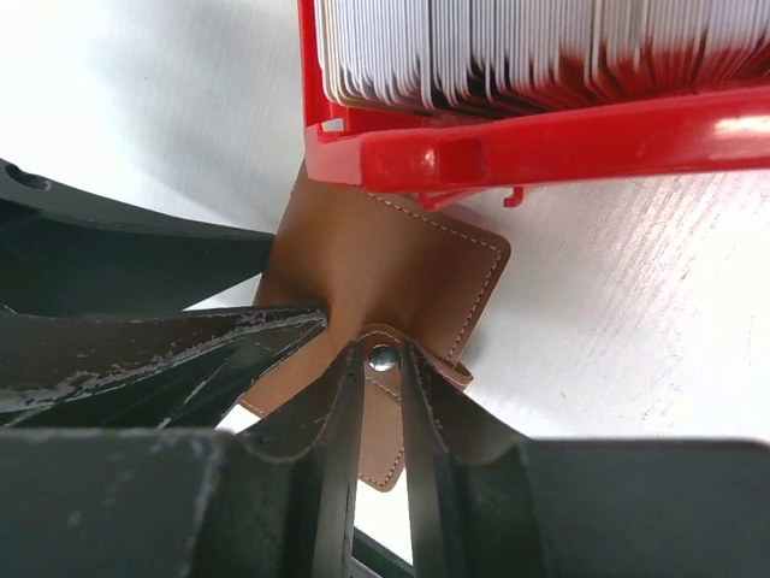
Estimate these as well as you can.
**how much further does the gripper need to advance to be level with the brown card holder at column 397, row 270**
2.1 cm

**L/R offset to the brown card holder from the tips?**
right 0.5 cm

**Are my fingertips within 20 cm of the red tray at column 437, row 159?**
yes

